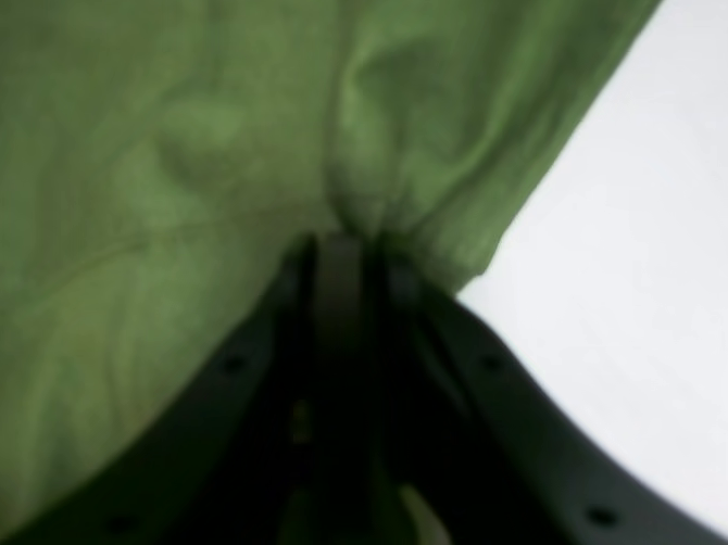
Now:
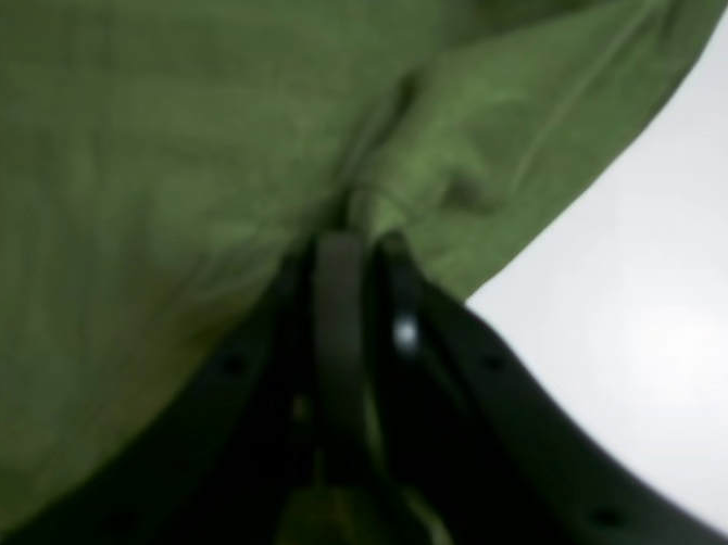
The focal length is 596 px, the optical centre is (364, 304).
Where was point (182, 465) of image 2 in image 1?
on the gripper
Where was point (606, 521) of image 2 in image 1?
on the gripper
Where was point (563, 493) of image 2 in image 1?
on the gripper
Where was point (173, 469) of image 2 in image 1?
on the gripper
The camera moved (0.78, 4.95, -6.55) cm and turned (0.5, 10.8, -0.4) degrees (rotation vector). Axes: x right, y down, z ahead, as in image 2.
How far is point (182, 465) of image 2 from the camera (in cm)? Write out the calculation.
In image 1: it moves with the camera, so can't triangulate
Depth ≈ 6.6 cm
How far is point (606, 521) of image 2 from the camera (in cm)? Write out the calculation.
In image 1: it moves with the camera, so can't triangulate
Depth ≈ 5.9 cm
